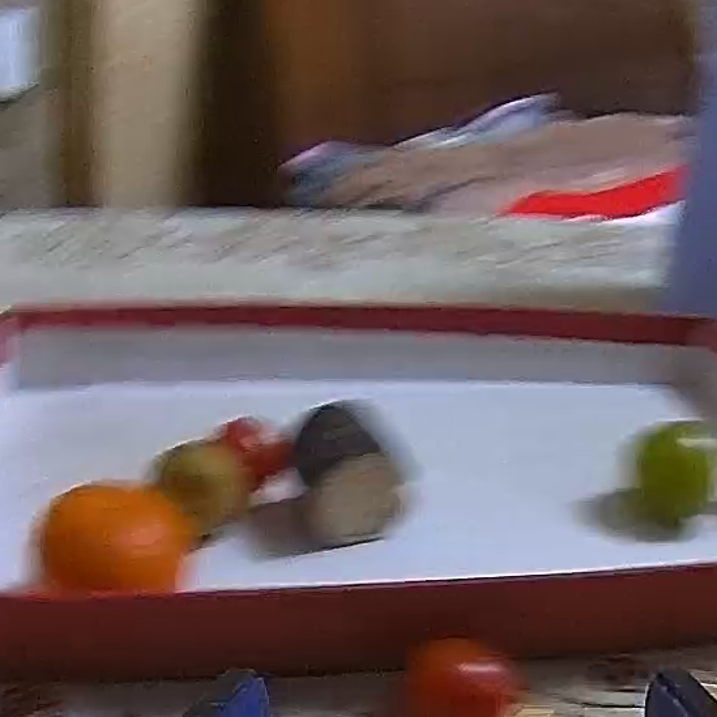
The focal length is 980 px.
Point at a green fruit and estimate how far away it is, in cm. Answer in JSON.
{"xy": [681, 455], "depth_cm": 32.7}
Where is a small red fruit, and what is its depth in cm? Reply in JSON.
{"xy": [464, 691], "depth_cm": 22.7}
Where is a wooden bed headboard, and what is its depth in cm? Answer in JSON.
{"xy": [370, 18], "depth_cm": 136.2}
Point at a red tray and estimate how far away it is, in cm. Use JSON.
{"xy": [515, 414], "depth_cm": 40.3}
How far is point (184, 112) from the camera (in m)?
1.231
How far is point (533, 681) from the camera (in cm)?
25.9
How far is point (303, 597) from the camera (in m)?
0.230
